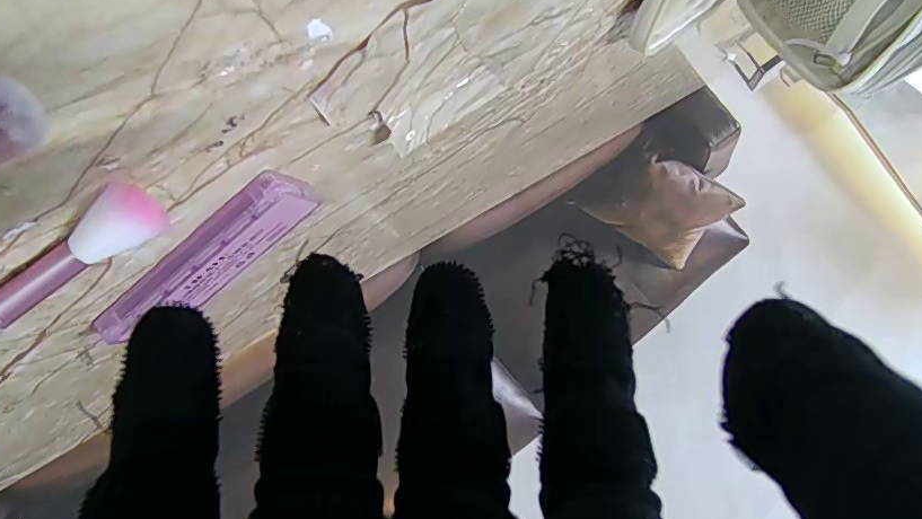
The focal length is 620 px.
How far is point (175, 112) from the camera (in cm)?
19.3
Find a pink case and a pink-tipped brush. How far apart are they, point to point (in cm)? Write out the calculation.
Pink case: at (273, 203), depth ≈ 27.7 cm
Pink-tipped brush: at (123, 220), depth ≈ 21.0 cm
Gap in the image plane ≈ 3.9 cm
Depth gap = 27.7 − 21.0 = 6.7 cm
Distance = √(gap in the image plane² + depth gap²) = √(3.9² + 6.7²) = 7.8 cm
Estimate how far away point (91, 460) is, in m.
0.481
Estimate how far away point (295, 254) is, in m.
0.400
